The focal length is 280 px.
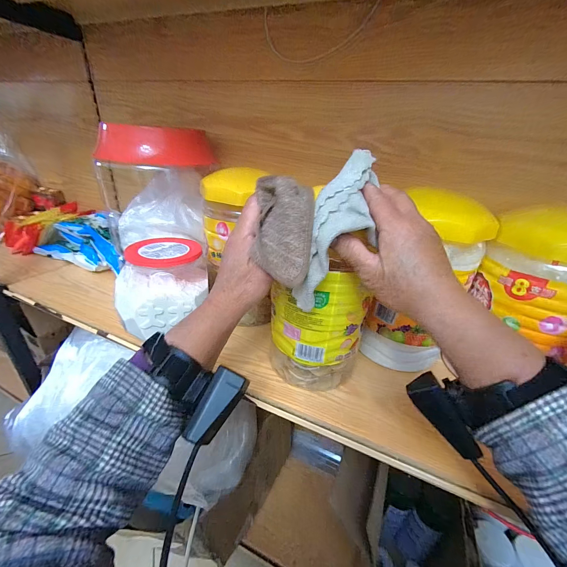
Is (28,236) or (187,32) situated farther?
(28,236)

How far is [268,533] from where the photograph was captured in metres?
0.611

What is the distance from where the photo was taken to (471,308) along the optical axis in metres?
0.222

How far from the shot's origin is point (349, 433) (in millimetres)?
335

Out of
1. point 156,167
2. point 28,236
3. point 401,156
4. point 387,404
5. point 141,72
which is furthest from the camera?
point 28,236

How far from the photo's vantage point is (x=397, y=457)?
0.312 meters

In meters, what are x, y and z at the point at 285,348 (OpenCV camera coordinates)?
(0.003, 0.086, 0.366)

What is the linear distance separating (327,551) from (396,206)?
0.739 m

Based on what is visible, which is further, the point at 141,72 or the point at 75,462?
the point at 141,72

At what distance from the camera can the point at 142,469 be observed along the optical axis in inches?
8.99

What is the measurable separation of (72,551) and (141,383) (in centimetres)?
10.7

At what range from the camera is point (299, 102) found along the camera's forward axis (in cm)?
46.3

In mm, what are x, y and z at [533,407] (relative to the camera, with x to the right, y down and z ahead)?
(170, 84, 187)

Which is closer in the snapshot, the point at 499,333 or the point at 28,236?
the point at 499,333

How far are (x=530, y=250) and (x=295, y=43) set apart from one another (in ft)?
1.461

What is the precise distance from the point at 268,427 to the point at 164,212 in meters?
0.487

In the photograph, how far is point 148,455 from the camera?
233 millimetres

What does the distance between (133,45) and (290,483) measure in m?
1.021

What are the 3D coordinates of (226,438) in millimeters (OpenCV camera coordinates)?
(-87, 239, 424)

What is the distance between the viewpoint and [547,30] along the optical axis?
32.7 cm

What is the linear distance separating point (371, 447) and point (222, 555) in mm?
466

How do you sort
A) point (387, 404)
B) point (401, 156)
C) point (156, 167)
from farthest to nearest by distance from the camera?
1. point (156, 167)
2. point (401, 156)
3. point (387, 404)

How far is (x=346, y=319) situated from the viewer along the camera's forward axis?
325mm
